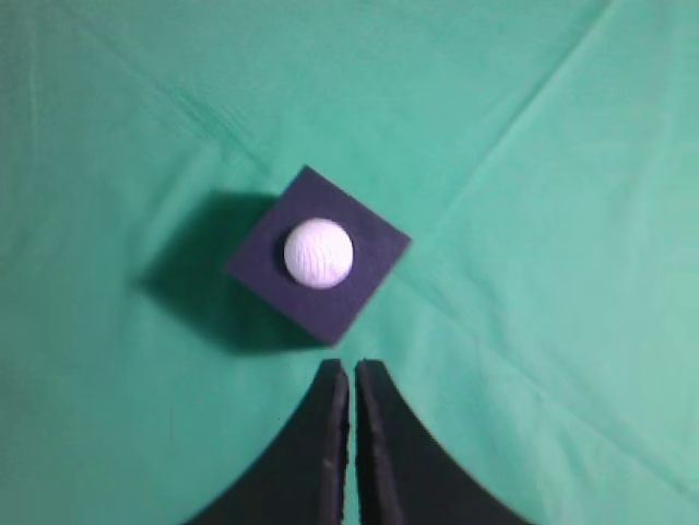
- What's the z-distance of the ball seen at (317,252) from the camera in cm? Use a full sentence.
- From the lens, the ball seen at (317,252) is about 30.7 cm away.
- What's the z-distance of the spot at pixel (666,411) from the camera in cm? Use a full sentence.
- From the lens, the spot at pixel (666,411) is about 38.6 cm away.
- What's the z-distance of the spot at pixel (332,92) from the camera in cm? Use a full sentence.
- From the lens, the spot at pixel (332,92) is about 43.0 cm away.
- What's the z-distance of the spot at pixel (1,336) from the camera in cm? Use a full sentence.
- From the lens, the spot at pixel (1,336) is about 38.7 cm away.
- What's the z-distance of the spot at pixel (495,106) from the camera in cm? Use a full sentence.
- From the lens, the spot at pixel (495,106) is about 43.1 cm away.
